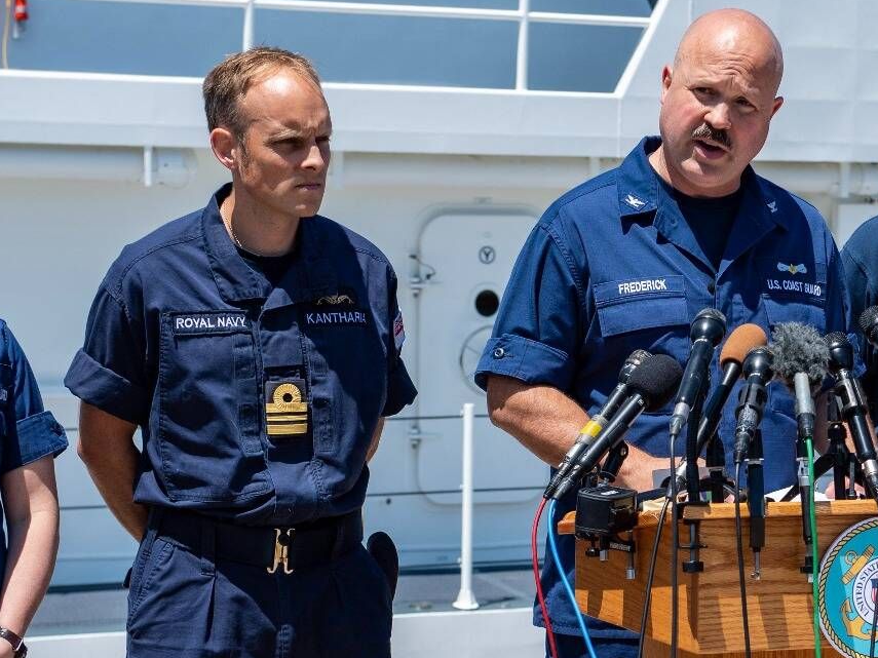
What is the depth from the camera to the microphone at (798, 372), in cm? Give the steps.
Edge pixels: (795, 322), (811, 437)
True size parallel to the image plane ≈ 16.6 cm
Size in pixels = √((811 - 795)² + (437 - 322)²) = 116 px
Focal length ≈ 2060 px
Distance from the camera = focal length × true size / size in pixels = 2060 × 16.6 / 116 = 294.8 cm
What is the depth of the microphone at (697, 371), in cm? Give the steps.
Edge pixels: (716, 308), (672, 453)
True size parallel to the image plane ≈ 21.1 cm
Size in pixels = √((716 - 672)² + (453 - 308)²) = 152 px
Distance from the camera = focal length × true size / size in pixels = 2060 × 21.1 / 152 = 286.0 cm
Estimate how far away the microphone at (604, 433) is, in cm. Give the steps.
Edge pixels: (656, 352), (558, 499)
True size parallel to the image plane ≈ 24.6 cm
Size in pixels = √((656 - 558)² + (499 - 352)²) = 177 px
Distance from the camera = focal length × true size / size in pixels = 2060 × 24.6 / 177 = 286.3 cm
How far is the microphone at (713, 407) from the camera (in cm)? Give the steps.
Edge pixels: (763, 327), (692, 453)
True size parallel to the image plane ≈ 20.6 cm
Size in pixels = √((763 - 692)² + (453 - 327)²) = 145 px
Distance from the camera = focal length × true size / size in pixels = 2060 × 20.6 / 145 = 292.7 cm
